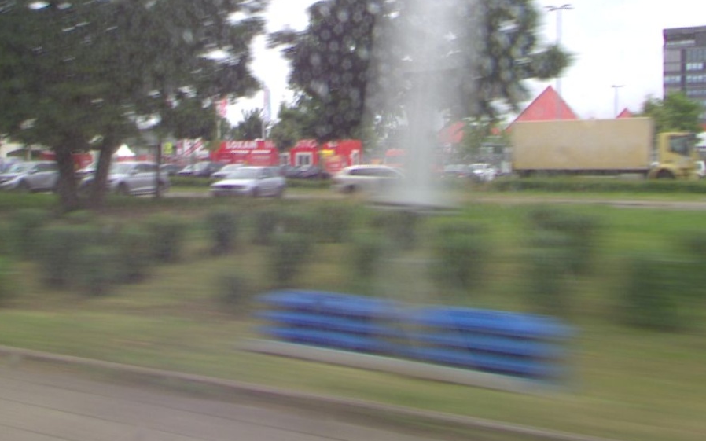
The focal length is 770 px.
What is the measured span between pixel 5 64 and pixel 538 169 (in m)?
30.7

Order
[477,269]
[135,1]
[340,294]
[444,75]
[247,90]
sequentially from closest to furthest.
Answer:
1. [444,75]
2. [477,269]
3. [340,294]
4. [135,1]
5. [247,90]

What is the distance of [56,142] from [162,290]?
10.1 metres

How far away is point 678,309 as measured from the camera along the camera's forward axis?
7.12 meters

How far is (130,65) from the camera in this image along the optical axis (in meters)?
19.1

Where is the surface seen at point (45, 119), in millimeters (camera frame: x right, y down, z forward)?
(-7427, -2322, 17816)

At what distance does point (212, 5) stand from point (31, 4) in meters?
5.04

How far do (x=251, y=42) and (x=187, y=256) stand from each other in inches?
653

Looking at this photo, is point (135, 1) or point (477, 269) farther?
point (135, 1)

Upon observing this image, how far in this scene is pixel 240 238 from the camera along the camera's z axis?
1379 cm

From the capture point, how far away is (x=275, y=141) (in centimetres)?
6482

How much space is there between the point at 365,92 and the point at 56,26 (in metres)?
9.10

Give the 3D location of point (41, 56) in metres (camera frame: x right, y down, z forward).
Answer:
(-7.68, -3.88, 18.05)

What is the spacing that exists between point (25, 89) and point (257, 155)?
49.1 meters

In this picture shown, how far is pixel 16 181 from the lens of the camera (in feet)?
110

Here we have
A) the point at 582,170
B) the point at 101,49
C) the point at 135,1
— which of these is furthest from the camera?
the point at 582,170

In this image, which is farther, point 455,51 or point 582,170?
point 582,170

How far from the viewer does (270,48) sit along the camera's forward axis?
74.1ft

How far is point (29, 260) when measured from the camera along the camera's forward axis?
11.3 meters

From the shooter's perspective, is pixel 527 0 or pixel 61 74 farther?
pixel 527 0

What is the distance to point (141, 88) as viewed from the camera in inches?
754

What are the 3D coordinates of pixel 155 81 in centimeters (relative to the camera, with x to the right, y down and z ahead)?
(-511, -345, 1928)

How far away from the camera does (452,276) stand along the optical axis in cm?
831
